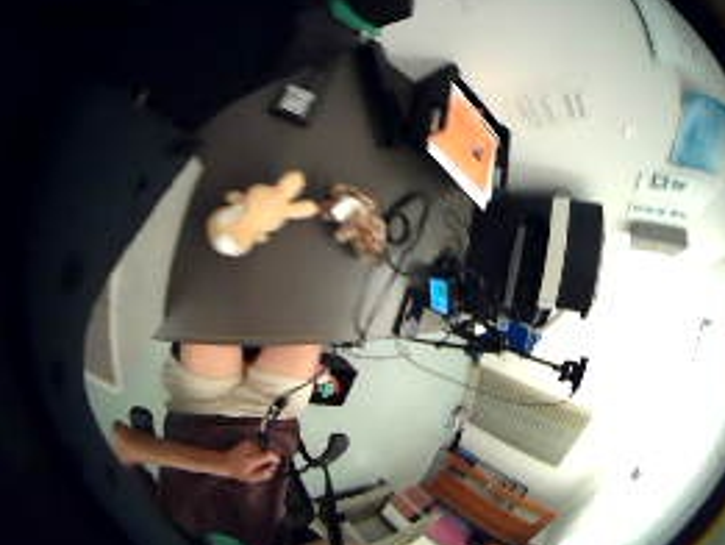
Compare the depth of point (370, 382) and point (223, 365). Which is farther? point (370, 382)
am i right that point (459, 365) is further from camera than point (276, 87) yes
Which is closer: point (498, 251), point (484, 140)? point (484, 140)
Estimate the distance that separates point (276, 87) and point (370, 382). 69 inches
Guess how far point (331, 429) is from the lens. 57 inches
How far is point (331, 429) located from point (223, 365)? 56 inches
